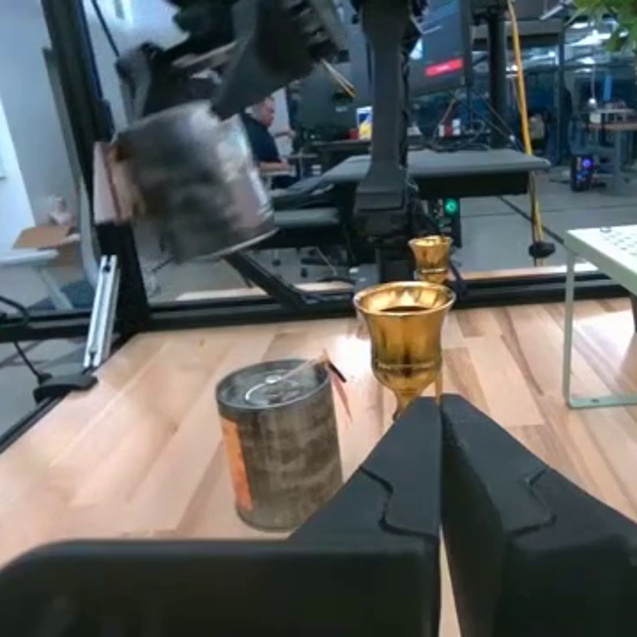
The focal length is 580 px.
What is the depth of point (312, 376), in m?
0.36
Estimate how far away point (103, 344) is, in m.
0.69
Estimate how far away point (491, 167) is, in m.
1.12
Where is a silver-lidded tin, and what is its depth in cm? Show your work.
Pixel: (275, 395)
Endpoints: (228, 454), (337, 435)
Apparent size = √((337 − 228)² + (454 − 435)²) = 111 px
True size ≈ 6.9 cm
Distance from the camera = focal length × true size / apparent size = 580 × 6.9 / 111 = 36.1 cm
